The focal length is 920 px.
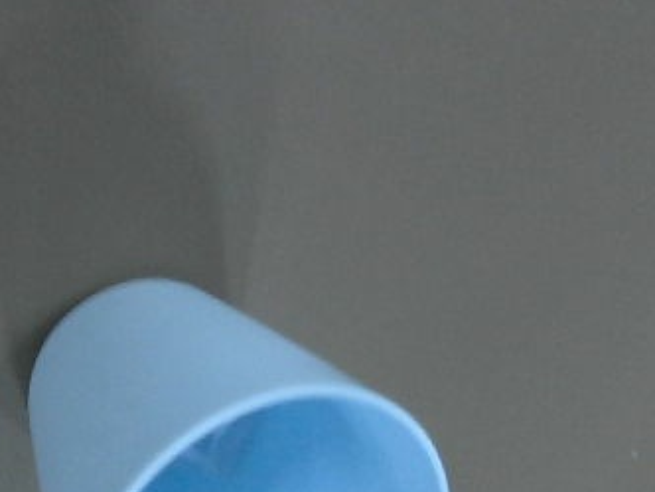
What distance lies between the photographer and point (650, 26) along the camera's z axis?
27.7cm

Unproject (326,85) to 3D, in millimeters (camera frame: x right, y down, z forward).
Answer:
(0, -40, 232)

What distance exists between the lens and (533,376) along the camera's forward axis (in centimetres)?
30.1

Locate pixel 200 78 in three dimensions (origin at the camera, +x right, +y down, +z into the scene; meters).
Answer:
(-0.030, -0.039, 0.215)

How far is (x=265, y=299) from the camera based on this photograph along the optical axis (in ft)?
0.795

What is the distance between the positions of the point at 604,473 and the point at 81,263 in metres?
0.213

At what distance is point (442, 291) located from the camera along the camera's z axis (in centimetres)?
27.1

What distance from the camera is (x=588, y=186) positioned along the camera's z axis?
0.938 ft

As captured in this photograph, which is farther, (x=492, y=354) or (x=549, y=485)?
(x=549, y=485)

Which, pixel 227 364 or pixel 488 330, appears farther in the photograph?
pixel 488 330

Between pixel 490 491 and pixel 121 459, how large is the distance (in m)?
0.186

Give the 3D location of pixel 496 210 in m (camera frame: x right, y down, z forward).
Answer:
(0.049, -0.010, 0.271)

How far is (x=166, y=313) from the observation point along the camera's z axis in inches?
7.74

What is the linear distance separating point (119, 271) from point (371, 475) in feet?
0.255

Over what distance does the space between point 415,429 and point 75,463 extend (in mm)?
62

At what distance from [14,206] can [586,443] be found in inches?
8.50

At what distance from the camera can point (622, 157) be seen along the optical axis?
0.946 ft

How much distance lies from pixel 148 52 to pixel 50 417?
84 millimetres

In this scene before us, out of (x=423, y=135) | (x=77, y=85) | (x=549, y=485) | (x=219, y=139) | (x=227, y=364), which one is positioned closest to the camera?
(x=227, y=364)

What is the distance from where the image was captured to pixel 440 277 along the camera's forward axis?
0.269 meters

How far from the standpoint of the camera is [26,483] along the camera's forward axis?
225mm

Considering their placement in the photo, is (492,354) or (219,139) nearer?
(219,139)

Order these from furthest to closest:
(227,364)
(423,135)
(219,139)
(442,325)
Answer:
1. (442,325)
2. (423,135)
3. (219,139)
4. (227,364)
